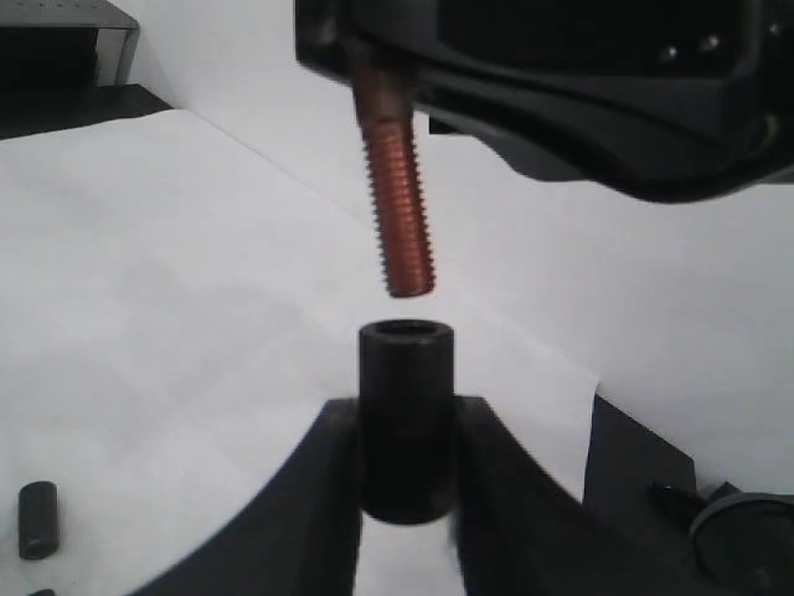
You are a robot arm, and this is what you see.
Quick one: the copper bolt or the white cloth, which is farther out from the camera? the white cloth
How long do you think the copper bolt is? 41 millimetres
